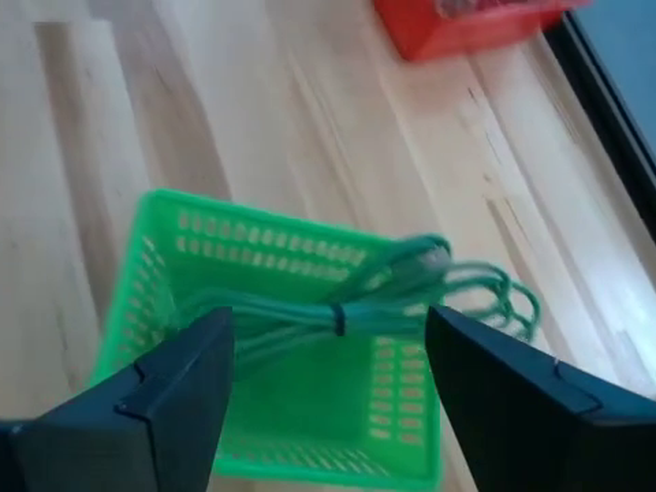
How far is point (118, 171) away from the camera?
9.69 inches

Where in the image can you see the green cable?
[398,295]

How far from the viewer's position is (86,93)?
0.254 metres

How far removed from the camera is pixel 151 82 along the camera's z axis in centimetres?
27.1

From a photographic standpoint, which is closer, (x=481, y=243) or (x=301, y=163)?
(x=301, y=163)

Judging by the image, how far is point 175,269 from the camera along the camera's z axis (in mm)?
236

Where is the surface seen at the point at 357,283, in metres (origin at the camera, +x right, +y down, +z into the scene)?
(0.014, 0.018, 0.216)

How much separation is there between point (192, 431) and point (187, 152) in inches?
8.68

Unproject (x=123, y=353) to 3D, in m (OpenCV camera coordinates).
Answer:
(-0.087, 0.046, 0.181)

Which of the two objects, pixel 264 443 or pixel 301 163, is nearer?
pixel 264 443

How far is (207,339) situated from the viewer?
8.3cm

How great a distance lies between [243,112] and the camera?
0.939 feet

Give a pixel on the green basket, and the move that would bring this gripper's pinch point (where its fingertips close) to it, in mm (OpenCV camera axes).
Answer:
[258,357], offset (-34, 33, 93)

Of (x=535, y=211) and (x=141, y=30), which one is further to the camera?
(x=535, y=211)

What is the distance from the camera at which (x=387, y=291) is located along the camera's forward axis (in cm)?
21.2

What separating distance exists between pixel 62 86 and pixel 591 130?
0.408m

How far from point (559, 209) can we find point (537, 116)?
82 mm

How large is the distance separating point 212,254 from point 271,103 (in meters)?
0.120

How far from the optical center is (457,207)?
0.321 metres
